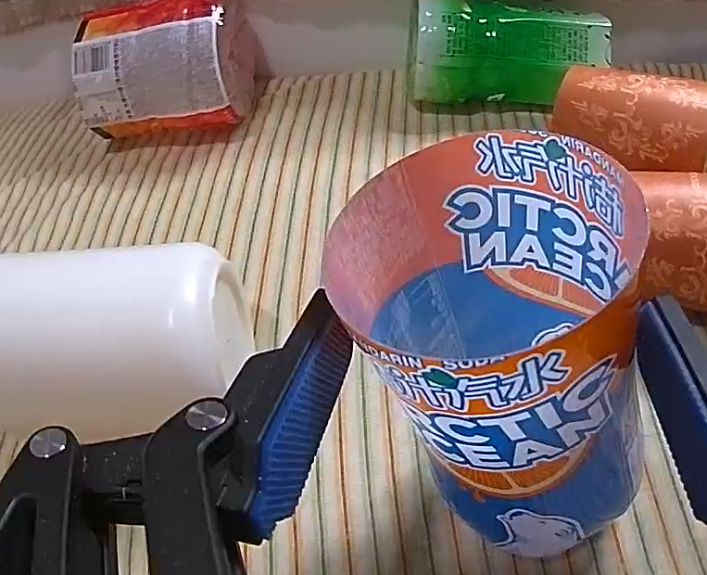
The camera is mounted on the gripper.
> If you stretched a string from the spot at (x=675, y=177) straight to the spot at (x=322, y=314), how long would it be in cm? A rough figure will do.
17 cm
> What's the distance from my viewpoint to the spot at (x=675, y=177) in cm? A rough figure will do.
20 cm
> Let me know whether the spot at (x=590, y=93) is farther from the camera than 60 cm.
No
